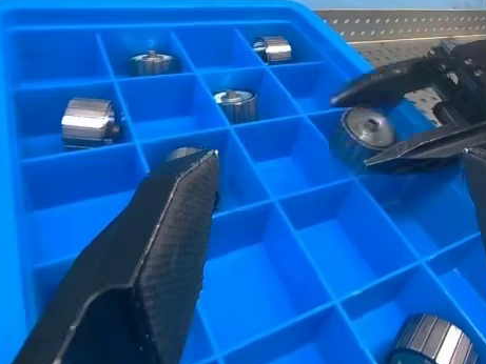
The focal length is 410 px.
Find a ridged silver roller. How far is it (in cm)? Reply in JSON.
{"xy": [432, 347], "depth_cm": 17.1}
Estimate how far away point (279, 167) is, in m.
0.267
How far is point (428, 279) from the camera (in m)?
0.195
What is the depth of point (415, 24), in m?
0.490
